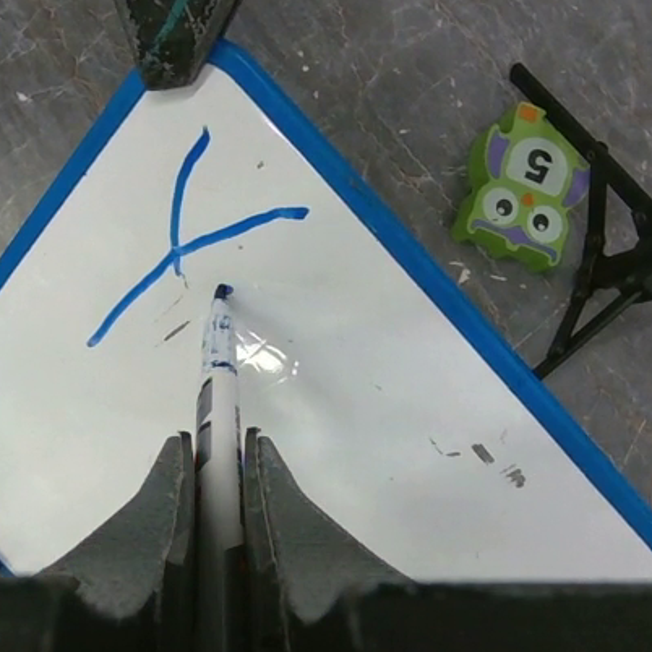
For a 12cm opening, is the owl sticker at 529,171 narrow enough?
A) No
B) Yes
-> B)
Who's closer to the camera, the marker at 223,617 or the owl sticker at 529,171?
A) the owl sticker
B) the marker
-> B)
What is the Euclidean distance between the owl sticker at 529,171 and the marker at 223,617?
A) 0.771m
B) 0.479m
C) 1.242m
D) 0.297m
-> D)
